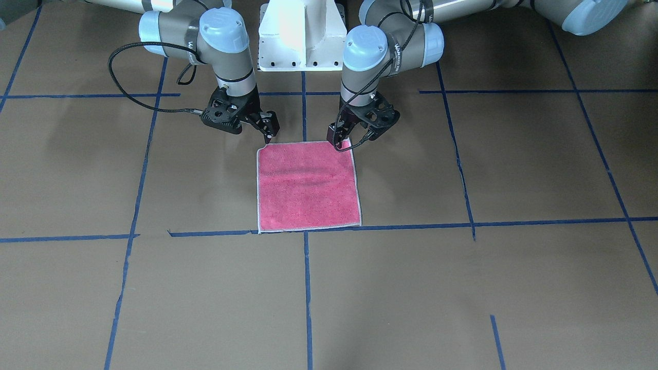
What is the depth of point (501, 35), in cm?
112.5
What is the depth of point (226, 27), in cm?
58.8
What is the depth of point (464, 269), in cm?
81.3
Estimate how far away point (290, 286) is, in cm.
78.1
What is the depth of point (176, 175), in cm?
87.8
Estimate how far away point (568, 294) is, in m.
0.799
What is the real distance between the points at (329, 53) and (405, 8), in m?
0.348
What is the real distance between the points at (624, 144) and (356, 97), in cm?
79.8
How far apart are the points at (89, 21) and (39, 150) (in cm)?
44.6
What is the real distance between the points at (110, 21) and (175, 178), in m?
0.588
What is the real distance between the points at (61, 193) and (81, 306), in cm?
28.1
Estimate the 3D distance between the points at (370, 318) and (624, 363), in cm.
54.1
